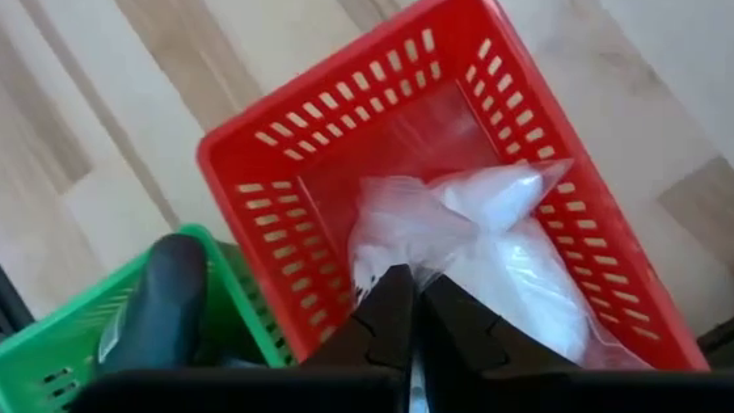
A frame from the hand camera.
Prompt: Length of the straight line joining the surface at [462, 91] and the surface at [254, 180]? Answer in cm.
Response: Just about 9.7 cm.

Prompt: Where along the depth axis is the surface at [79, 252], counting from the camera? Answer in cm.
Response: 22.7 cm.

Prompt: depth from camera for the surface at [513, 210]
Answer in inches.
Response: It's roughly 5.3 in from the lens.

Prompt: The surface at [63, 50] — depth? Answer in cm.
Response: I'd estimate 22.5 cm.

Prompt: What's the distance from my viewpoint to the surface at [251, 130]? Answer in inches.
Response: Roughly 6.1 in from the viewpoint.

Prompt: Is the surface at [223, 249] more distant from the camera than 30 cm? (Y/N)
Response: N

